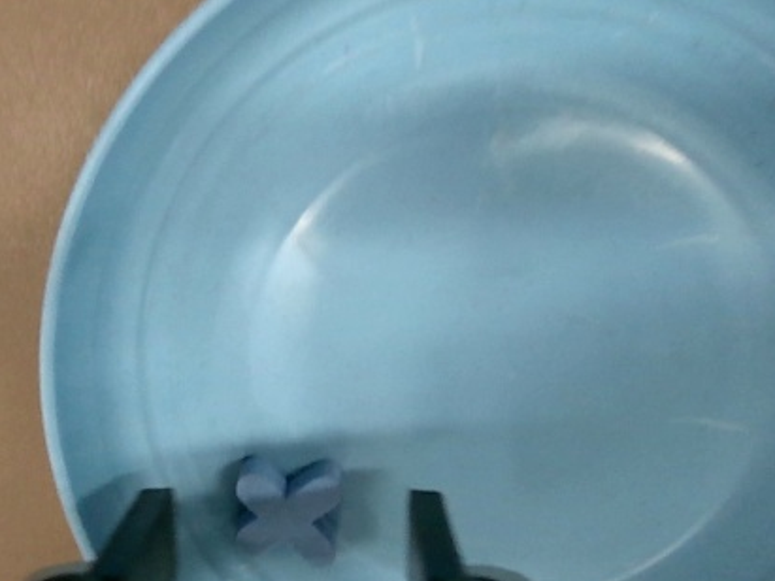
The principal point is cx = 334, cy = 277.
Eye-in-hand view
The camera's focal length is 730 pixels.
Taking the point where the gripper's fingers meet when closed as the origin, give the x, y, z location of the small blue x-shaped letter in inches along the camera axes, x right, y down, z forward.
(0.0, -0.3, 0.1)
